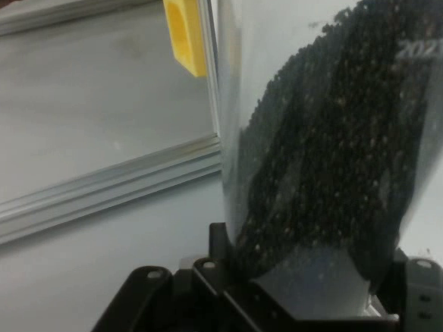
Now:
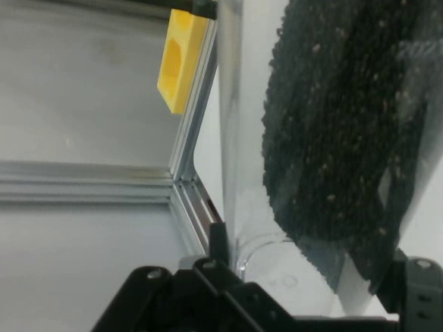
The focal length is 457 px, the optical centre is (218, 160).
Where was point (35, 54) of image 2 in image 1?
[64, 76]
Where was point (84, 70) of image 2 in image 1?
[112, 73]
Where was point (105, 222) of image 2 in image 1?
[170, 206]
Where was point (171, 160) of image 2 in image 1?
[214, 124]
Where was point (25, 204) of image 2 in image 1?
[91, 214]
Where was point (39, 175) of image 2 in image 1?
[93, 183]
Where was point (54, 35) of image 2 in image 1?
[76, 52]
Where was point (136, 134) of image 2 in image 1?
[177, 114]
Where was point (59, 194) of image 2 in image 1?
[118, 194]
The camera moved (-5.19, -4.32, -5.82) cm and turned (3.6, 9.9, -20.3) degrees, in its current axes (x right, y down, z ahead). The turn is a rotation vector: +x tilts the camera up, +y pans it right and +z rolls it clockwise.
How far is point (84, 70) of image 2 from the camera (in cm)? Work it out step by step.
Match in image 1: (112, 73)
Lens distortion: small
Without the rotation = (112, 73) rotated by (-3.6, -9.9, 20.3) degrees = (62, 52)
Disparity in x = 62 - 84 = -22 px
Pixels from centre = 62 - 218 = -156 px
Depth = (focal length · move right - pixels from centre · move ahead) / disparity = (457 · (-5.19) - (-156) · (-5.82)) / (-22) = (-2371.83 - 907.92) / (-22) = -3279.75 / (-22) = 149.1 cm
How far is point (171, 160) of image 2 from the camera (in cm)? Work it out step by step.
Match in image 1: (214, 124)
Lens distortion: small
Without the rotation = (214, 124) rotated by (-3.6, -9.9, 20.3) degrees = (144, 139)
Disparity in x = 144 - 171 = -27 px
Pixels from centre = 144 - 218 = -74 px
Depth = (focal length · move right - pixels from centre · move ahead) / disparity = (457 · (-5.19) - (-74) · (-5.82)) / (-27) = (-2371.83 - 430.68) / (-27) = -2802.51 / (-27) = 103.8 cm
